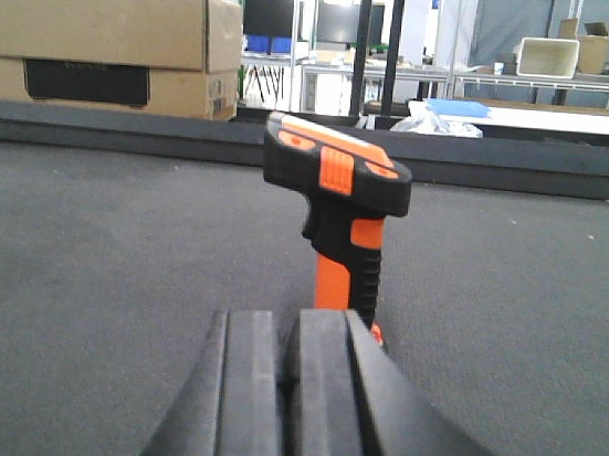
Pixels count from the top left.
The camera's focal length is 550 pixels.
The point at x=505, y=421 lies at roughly 14.8 in from the camera.
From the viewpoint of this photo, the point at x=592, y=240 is 28.4 in away.
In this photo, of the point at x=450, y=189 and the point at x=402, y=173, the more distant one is the point at x=450, y=189.
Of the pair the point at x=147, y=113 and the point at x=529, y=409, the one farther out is the point at x=147, y=113.
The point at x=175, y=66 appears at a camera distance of 39.2 in.
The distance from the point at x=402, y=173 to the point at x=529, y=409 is 7.4 in.
